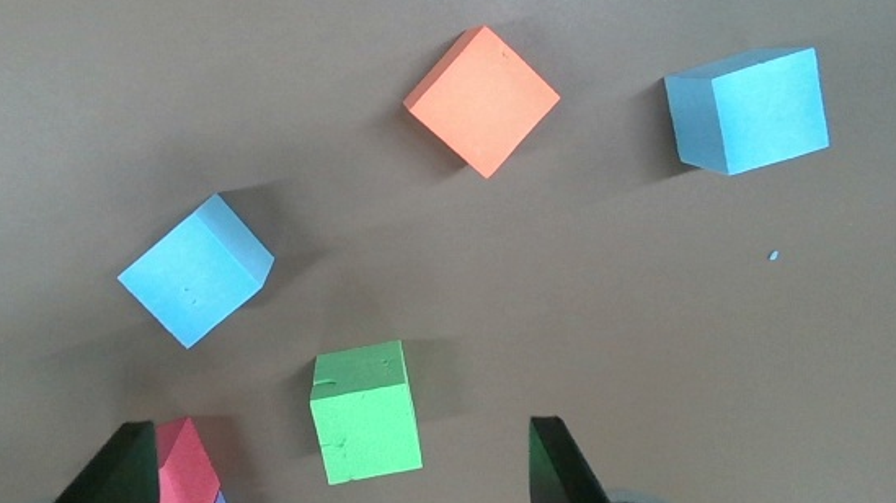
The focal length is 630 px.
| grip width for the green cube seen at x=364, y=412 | 62 mm |
